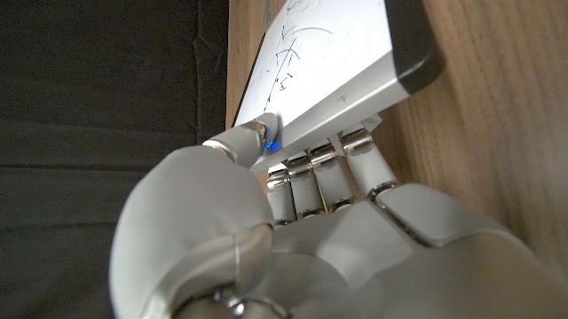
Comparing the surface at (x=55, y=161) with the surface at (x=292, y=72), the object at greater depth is the surface at (x=55, y=161).
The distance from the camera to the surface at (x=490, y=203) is 0.134 meters.
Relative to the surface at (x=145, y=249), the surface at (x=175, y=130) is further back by 0.484 meters.
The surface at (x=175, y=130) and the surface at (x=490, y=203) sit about 0.588 meters from each other.
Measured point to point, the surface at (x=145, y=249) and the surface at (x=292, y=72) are 0.128 meters apart.
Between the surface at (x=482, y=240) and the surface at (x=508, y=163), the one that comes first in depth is the surface at (x=482, y=240).
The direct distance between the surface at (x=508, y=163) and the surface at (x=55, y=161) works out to 0.651 meters.
